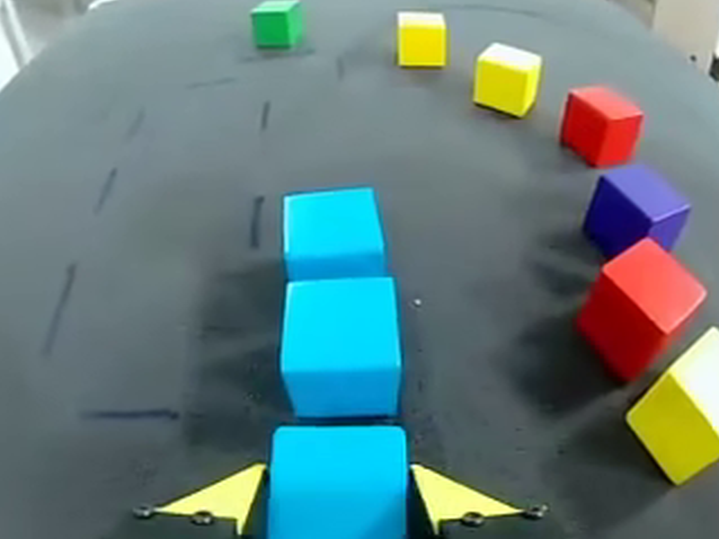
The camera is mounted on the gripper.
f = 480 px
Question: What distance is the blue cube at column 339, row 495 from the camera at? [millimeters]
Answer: ~93mm.

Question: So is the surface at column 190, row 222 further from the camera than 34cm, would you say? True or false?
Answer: False.

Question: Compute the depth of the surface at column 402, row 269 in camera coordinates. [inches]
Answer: ~7.0in.

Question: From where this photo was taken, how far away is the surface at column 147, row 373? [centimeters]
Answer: ~14.8cm.

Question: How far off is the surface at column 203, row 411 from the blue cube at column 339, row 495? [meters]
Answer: ~0.064m.

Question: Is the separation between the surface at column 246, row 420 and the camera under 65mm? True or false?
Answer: False.

